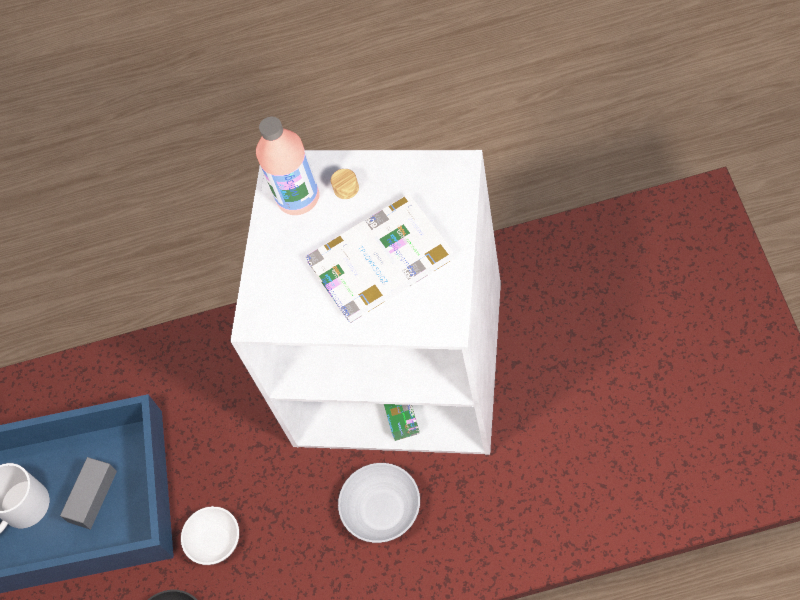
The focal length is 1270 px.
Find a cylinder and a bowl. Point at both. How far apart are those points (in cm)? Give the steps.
Cylinder: pixel (344, 183), depth ≈ 180.1 cm
Bowl: pixel (379, 502), depth ≈ 203.3 cm
Gap in the image plane ≈ 49.2 cm
Depth gap = 203.3 - 180.1 = 23.2 cm
Total distance = √(gap in the image plane² + depth gap²) = √(49.2² + 23.2²) = 54.4 cm
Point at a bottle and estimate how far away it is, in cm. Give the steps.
Location: (286, 168)
Edges: (264, 174), (306, 157)
Apparent size = √((306 - 264)² + (174 - 157)²) = 45 px
Physical size ≈ 6.3 cm
Distance = focal length × physical size / apparent size = 1270 × 6.3 / 45 = 177.8 cm
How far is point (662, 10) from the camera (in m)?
3.535
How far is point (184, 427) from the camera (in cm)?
214.5
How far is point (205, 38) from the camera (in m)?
3.713
